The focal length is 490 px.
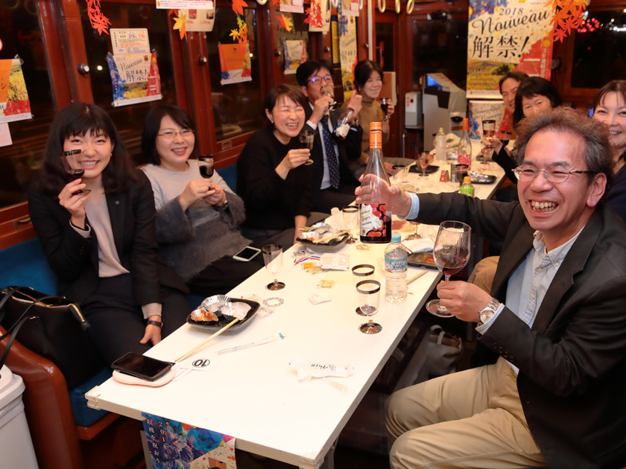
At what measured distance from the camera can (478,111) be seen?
213 inches

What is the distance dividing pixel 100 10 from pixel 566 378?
2641mm

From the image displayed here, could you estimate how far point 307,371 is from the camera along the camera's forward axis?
1.44m

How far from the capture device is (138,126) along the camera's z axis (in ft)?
9.97

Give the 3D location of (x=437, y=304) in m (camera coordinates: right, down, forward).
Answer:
(0.48, 0.27, 1.90)

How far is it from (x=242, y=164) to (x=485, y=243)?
1.95 metres

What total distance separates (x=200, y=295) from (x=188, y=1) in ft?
5.19

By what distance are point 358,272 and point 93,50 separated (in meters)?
1.91

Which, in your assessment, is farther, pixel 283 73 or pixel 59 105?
pixel 283 73

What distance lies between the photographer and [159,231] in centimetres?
260

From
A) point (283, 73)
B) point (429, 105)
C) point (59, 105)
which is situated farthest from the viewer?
point (429, 105)

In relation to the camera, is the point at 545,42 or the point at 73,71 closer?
the point at 73,71

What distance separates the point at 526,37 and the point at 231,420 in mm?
5124

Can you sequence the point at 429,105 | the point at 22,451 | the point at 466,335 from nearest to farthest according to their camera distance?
the point at 22,451, the point at 466,335, the point at 429,105

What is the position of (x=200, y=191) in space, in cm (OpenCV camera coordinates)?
(-58, -22, 250)

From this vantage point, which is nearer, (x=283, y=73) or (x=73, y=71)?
(x=73, y=71)

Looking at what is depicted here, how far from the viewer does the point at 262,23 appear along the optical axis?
3969 mm

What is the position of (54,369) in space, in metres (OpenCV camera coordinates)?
(-0.98, 0.51, 1.85)

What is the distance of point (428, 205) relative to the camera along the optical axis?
2066 millimetres

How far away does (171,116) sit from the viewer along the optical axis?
2.66 meters

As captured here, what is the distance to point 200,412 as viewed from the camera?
133 cm

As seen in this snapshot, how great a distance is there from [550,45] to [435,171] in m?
2.42

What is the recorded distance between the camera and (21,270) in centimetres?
221
